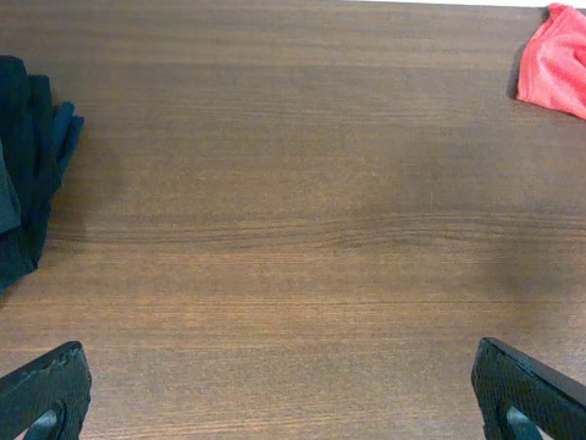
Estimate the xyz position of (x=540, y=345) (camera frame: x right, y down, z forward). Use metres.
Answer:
(0.246, 0.125, 0.395)

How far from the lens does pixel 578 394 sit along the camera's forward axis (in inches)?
2.66

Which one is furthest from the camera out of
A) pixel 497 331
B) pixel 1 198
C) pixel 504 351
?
pixel 497 331

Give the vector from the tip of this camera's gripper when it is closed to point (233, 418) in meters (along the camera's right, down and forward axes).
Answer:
(-0.049, 0.139, 0.248)

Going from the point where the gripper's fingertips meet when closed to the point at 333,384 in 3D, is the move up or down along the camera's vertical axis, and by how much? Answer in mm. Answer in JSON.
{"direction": "down", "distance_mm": 117}

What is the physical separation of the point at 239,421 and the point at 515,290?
1.014 feet

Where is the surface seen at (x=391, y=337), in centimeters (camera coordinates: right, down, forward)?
(9.5, 11.5, 38.7)

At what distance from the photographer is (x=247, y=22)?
582 mm

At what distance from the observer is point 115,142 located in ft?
1.530

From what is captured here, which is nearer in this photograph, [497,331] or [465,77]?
[497,331]

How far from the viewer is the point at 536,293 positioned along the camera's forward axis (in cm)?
42.0

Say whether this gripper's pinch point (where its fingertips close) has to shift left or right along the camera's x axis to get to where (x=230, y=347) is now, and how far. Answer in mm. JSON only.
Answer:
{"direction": "left", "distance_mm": 56}

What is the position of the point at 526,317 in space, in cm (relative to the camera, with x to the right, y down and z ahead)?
(24.0, 10.0, 40.8)

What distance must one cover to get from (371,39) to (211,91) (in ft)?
0.830

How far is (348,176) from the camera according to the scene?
1.545 ft

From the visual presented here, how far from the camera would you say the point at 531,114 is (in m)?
0.542

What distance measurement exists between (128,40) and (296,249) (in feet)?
1.264

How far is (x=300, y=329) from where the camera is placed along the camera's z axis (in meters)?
0.384

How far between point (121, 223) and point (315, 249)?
0.209 metres

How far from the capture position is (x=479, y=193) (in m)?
0.475

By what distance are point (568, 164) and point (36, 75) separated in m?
0.673

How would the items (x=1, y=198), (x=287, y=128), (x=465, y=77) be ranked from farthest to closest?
(x=465, y=77) → (x=287, y=128) → (x=1, y=198)

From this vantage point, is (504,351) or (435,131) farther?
(435,131)

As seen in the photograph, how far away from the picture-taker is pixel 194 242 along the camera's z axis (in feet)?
1.364

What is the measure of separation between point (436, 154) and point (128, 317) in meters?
0.397

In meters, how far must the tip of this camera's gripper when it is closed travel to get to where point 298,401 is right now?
0.290
